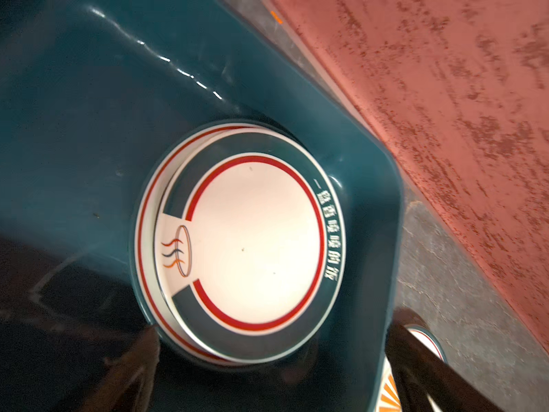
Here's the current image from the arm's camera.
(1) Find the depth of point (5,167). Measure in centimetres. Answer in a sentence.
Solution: That's 14.9 centimetres.
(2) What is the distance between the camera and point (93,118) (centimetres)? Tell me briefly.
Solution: 17.5 centimetres.
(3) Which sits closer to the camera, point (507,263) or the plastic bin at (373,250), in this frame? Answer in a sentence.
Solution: The nearer one is the plastic bin at (373,250).
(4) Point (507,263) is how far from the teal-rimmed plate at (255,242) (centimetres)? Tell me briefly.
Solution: Best guess: 52.3 centimetres.
